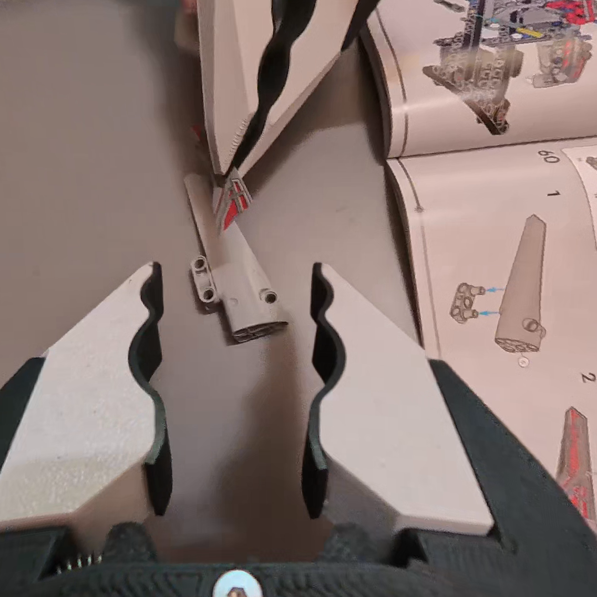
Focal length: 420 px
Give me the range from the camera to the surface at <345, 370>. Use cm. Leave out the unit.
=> 9.1
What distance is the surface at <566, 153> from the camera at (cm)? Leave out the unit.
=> 21.2
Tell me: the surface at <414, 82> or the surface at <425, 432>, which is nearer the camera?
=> surface at <425, 432>
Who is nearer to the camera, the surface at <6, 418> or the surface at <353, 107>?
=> surface at <6, 418>
